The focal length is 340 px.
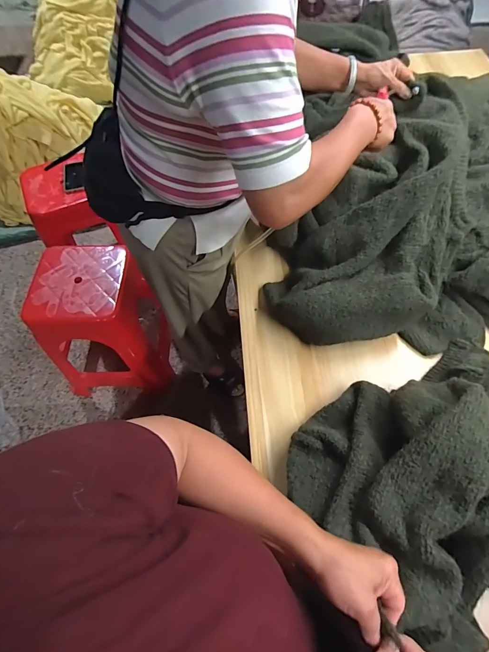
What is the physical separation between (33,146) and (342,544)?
2.035 metres

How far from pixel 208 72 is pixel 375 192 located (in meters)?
0.419

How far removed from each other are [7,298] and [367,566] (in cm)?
184.4

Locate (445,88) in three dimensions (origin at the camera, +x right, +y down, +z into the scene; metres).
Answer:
(0.426, -0.500, 0.717)

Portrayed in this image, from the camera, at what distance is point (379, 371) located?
66.6 cm

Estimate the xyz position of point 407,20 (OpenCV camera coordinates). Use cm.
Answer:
(98.3, -183.6, 205.4)

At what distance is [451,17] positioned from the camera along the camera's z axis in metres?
2.010

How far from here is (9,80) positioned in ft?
5.332

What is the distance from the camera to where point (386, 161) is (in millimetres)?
666

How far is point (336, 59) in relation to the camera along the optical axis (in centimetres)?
68.5

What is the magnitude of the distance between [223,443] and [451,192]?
652 millimetres

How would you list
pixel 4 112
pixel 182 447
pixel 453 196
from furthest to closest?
pixel 4 112 > pixel 453 196 > pixel 182 447

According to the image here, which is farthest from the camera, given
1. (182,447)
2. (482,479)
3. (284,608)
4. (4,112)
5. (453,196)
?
(4,112)

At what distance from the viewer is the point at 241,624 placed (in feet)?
0.748

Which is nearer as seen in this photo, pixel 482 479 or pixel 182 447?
pixel 182 447

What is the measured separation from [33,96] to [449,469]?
2.298 meters

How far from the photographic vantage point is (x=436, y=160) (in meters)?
0.629

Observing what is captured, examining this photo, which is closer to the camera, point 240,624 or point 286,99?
point 240,624

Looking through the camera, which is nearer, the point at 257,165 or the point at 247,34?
the point at 247,34

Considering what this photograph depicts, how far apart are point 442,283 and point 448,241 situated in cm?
8.1

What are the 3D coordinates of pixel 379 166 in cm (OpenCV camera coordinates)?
(26.7, -31.4, 66.7)

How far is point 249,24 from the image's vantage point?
0.352 m

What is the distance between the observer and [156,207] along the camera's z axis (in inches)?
23.47
